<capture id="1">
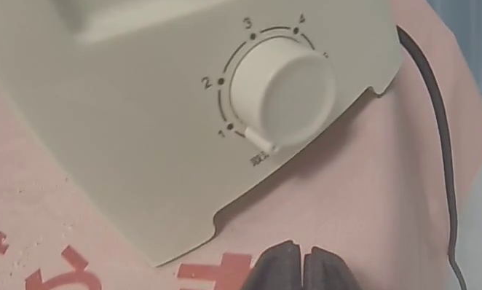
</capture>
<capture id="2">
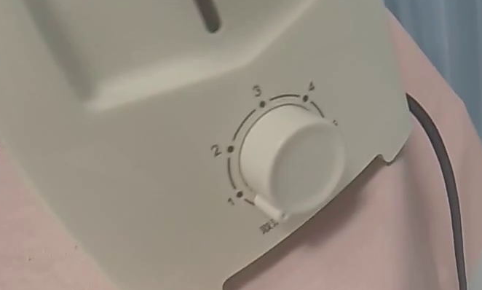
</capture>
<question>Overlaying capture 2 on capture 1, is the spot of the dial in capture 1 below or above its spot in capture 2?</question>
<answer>Above.</answer>
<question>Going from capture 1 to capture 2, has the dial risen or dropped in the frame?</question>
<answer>Dropped.</answer>
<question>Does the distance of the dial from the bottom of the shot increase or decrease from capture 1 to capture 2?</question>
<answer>Decrease.</answer>
